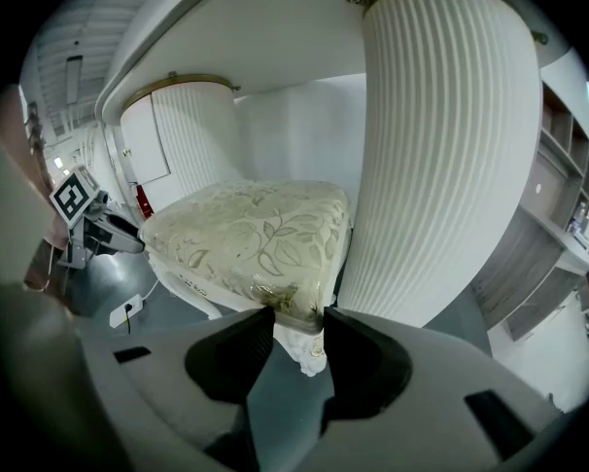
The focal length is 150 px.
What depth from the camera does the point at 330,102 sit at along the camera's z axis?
1.470 ft

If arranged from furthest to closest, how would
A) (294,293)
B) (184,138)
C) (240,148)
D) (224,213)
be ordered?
(240,148) > (184,138) > (224,213) > (294,293)

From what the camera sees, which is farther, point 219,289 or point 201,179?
point 201,179

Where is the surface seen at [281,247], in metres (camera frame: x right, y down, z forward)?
(-0.011, 0.010, 0.118)

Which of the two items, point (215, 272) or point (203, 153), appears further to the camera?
point (203, 153)

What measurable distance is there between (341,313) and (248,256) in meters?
0.081

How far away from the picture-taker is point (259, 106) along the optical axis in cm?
51.7

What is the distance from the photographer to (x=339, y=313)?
0.294 ft

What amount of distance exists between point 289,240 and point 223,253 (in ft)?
0.189

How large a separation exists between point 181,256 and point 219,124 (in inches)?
18.96

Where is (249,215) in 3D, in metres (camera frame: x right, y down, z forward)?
(-0.045, -0.020, 0.141)

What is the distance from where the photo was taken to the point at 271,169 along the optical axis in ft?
2.272

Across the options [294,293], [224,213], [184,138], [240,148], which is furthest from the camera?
[240,148]

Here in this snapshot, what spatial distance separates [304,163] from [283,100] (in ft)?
0.978

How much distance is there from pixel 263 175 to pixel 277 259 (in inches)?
27.78

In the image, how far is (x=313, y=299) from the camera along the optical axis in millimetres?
100

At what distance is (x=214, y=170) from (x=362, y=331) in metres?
0.567

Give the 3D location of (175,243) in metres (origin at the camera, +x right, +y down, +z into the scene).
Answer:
(-0.123, 0.009, 0.128)

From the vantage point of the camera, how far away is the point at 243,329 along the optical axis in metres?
0.069

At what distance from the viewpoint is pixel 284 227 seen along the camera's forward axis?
12.9 centimetres

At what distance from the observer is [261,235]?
125 millimetres

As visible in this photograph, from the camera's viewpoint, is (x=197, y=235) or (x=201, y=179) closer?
(x=197, y=235)

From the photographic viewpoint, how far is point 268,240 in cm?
12.2
